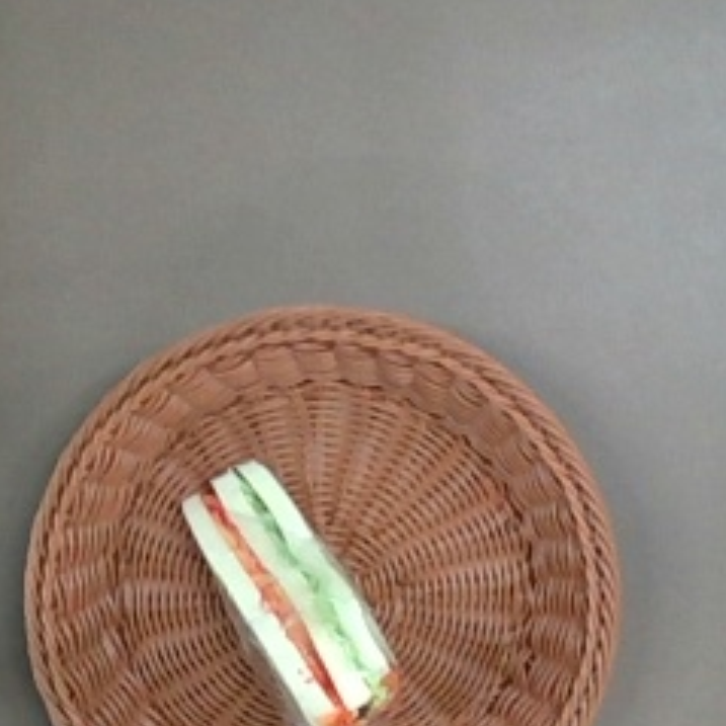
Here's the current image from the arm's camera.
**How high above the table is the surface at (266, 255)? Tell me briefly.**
Measured up from the table, the surface at (266, 255) is at 0 millimetres.

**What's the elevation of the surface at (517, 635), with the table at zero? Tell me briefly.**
Measured up from the table, the surface at (517, 635) is at 18 millimetres.

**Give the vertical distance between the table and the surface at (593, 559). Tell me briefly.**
Relative to the table, the height of the surface at (593, 559) is 51 millimetres.

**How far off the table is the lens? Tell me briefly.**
The lens's height over the table is 624 millimetres.

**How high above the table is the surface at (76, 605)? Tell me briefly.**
The surface at (76, 605) is 36 millimetres above the table.

